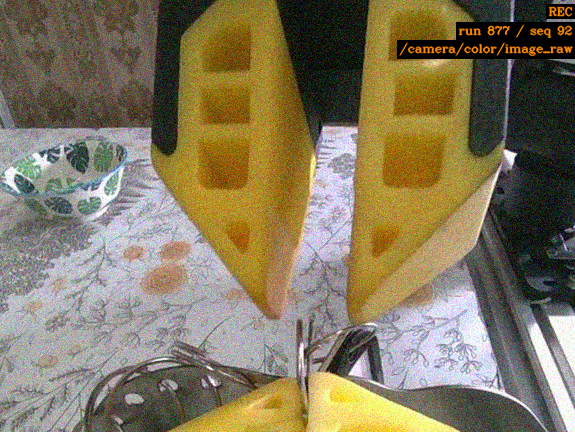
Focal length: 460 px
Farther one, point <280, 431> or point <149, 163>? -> Point <149, 163>, it's more distant.
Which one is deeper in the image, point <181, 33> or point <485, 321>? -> Probably point <485, 321>.
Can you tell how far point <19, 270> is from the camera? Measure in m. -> Roughly 0.415 m.
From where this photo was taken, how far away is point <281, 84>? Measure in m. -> Its depth is about 0.098 m.
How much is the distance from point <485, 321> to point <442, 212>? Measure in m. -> approx 0.287 m
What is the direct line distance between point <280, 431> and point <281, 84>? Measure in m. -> About 0.067 m apart.
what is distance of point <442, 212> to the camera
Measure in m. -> Roughly 0.080 m from the viewpoint.
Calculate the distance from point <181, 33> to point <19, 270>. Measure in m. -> approx 0.395 m
